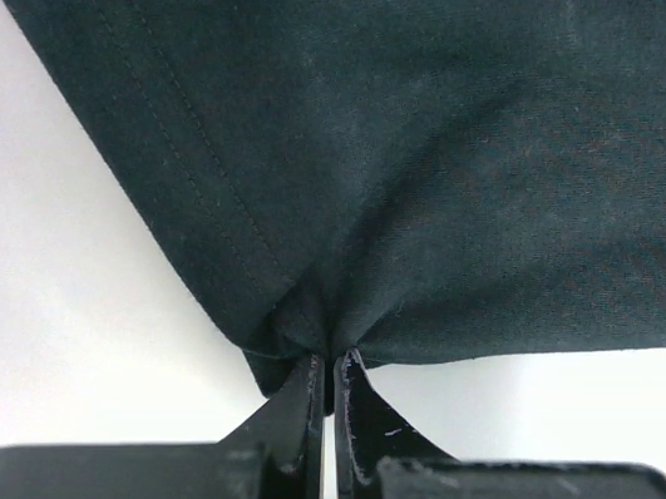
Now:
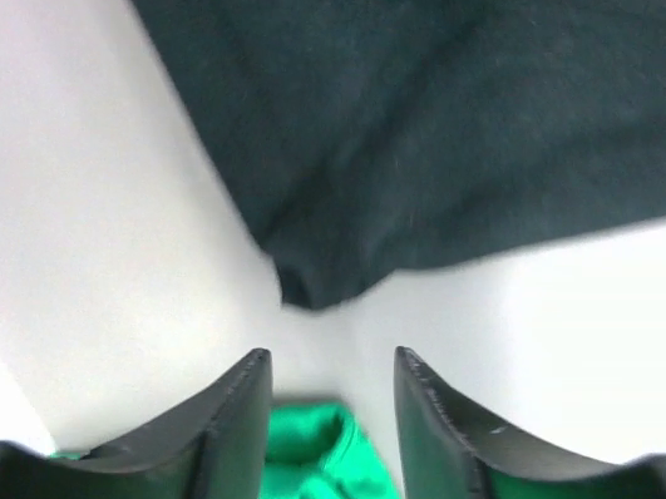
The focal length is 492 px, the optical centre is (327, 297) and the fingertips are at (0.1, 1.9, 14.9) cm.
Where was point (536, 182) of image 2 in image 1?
[554, 288]
